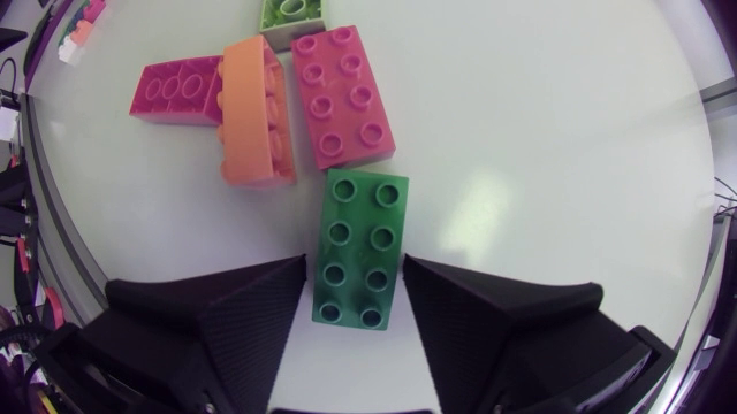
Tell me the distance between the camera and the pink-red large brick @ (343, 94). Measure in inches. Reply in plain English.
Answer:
That's 3.9 in.
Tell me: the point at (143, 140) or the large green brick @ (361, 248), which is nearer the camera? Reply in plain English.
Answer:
It looks like the large green brick @ (361, 248) is nearer.
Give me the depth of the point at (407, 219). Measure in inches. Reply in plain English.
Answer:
Approximately 4.6 in.
